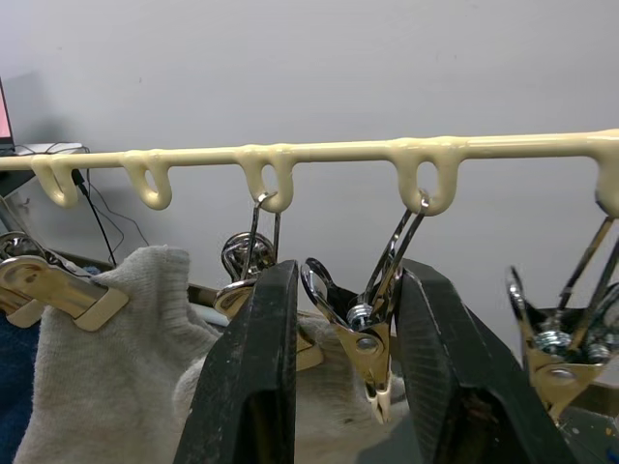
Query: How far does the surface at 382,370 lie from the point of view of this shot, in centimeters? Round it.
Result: About 10 cm from the camera.
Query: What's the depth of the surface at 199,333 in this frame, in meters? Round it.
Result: Close to 0.14 m.
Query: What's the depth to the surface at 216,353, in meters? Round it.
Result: That's 0.07 m.
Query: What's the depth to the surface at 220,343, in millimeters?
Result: Its depth is about 71 mm.
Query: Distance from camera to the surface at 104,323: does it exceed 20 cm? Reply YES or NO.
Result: NO
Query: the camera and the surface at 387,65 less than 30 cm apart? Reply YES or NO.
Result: NO
